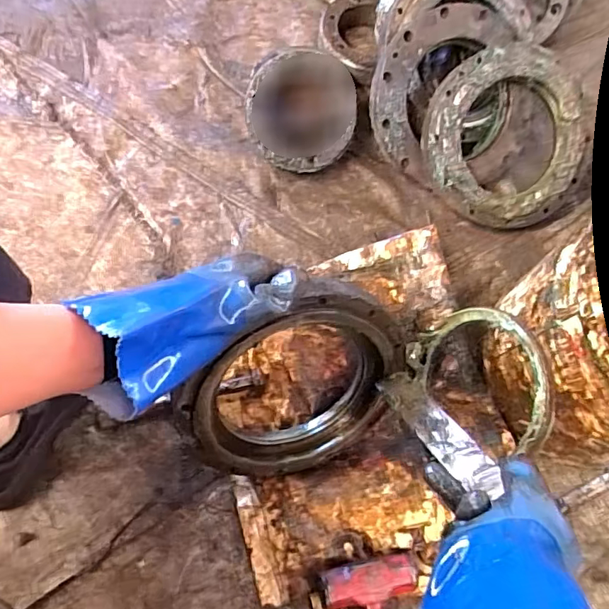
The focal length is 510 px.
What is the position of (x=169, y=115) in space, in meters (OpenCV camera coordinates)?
(-0.209, -0.293, 0.796)

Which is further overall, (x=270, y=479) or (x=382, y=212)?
(x=382, y=212)

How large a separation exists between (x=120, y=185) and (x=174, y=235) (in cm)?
11.6

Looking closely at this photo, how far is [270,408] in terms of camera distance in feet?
2.11

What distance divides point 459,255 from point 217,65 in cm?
49.4

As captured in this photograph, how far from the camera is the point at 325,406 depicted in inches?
24.97

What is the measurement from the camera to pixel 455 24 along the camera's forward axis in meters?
0.67

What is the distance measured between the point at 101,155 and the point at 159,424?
0.41 metres

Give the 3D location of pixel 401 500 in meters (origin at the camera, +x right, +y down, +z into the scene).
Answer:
(0.113, 0.228, 0.600)

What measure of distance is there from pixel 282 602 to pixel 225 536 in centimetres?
9.5

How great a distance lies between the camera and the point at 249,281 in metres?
0.42

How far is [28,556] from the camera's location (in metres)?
0.57

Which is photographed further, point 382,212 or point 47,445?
point 382,212

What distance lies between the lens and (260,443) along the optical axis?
0.58 meters

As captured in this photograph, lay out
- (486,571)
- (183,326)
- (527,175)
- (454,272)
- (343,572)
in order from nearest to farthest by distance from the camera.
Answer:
(486,571) < (183,326) < (343,572) < (454,272) < (527,175)

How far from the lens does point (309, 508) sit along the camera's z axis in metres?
0.60

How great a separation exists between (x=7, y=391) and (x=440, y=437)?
33.9cm

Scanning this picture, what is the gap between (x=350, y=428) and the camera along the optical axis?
1.957ft

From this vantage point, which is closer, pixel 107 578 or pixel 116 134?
pixel 107 578

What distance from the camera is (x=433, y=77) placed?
72.1cm

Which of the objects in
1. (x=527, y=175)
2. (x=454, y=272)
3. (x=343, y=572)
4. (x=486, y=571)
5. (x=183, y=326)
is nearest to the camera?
(x=486, y=571)

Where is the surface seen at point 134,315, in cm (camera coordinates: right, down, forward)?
(-11.1, 0.7, 33.6)

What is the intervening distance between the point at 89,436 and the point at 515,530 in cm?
50.3
